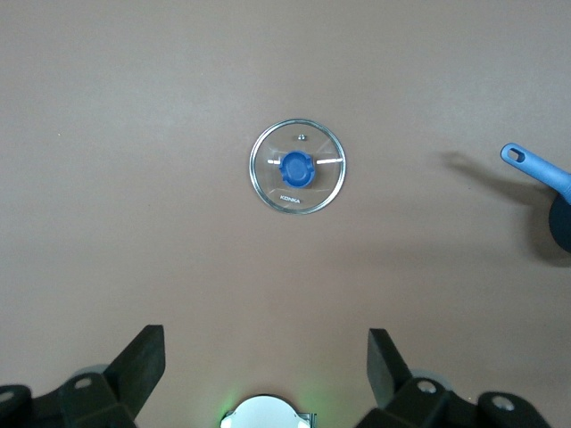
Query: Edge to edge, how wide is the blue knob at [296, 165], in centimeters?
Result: 5.4
